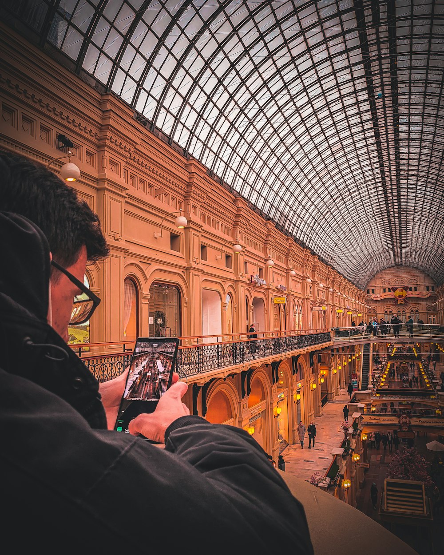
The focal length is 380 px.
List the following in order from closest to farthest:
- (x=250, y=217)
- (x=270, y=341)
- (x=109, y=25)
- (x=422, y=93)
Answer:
(x=109, y=25)
(x=270, y=341)
(x=250, y=217)
(x=422, y=93)

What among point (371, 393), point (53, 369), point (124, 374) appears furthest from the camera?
point (371, 393)

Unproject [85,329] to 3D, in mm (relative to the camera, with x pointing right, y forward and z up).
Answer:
(-4228, 11852, -1621)

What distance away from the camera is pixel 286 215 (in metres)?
37.7

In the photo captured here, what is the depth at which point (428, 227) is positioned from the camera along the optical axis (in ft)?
226

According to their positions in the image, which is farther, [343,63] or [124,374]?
[343,63]

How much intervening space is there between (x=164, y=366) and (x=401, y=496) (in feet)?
65.0

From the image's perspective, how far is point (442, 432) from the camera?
29.5 meters

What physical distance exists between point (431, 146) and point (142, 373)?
47.1 meters

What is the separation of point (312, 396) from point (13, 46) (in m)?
34.2

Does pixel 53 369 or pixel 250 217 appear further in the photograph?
pixel 250 217

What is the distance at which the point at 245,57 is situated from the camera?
70.0 feet

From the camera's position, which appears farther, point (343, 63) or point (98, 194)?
point (343, 63)

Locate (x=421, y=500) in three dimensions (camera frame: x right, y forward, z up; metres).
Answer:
(8.76, 16.78, -9.81)

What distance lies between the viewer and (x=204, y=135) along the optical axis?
21.2 meters

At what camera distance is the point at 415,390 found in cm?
3688

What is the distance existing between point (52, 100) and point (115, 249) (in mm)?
4865

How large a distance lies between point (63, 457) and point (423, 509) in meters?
20.2

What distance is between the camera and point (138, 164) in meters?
15.2

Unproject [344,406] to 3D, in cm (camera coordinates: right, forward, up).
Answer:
(1206, 3747, -1267)

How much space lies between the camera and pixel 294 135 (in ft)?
104

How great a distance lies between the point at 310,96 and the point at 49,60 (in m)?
22.9

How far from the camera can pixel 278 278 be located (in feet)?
106
